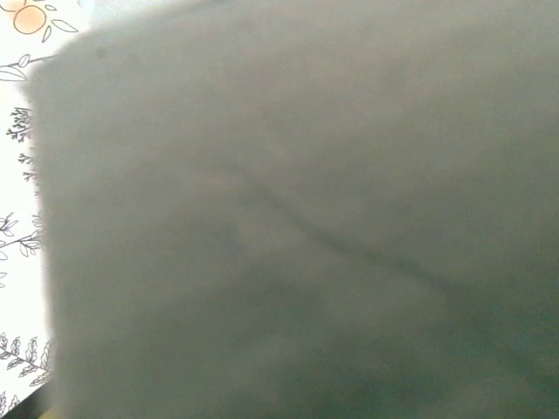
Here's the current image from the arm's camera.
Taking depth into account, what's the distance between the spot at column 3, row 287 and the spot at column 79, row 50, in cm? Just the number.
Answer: 9.7
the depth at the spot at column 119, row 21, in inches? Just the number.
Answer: 5.5
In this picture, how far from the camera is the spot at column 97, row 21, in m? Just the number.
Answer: 0.140
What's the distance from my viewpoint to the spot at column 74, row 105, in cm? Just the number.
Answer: 13.5
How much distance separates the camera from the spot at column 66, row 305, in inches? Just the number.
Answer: 4.9
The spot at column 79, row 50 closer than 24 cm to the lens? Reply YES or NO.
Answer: YES
